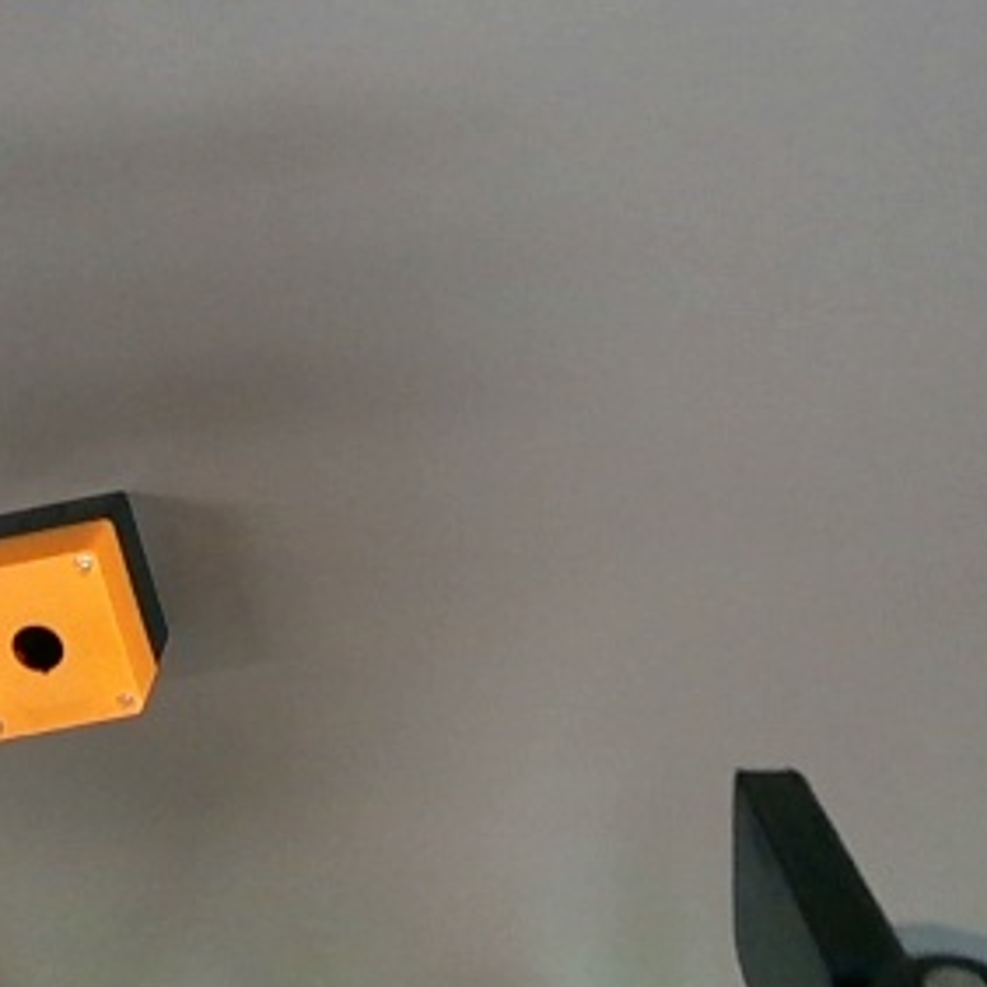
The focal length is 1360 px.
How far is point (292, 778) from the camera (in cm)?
65.5
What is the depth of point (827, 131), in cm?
57.0
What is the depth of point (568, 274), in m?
0.588
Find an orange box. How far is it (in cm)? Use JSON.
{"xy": [50, 614], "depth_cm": 56.2}
